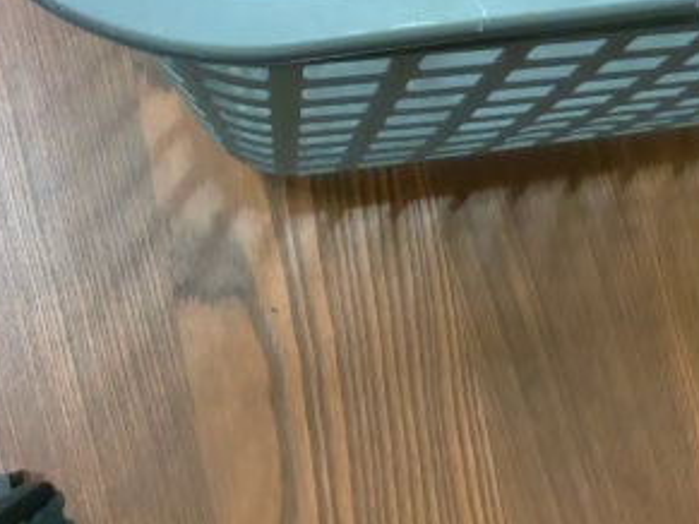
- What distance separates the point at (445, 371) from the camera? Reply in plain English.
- It's about 43.9 centimeters away.
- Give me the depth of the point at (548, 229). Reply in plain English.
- Close to 45.9 centimeters.
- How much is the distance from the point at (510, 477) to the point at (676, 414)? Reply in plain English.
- Straight line: 11.0 centimeters.
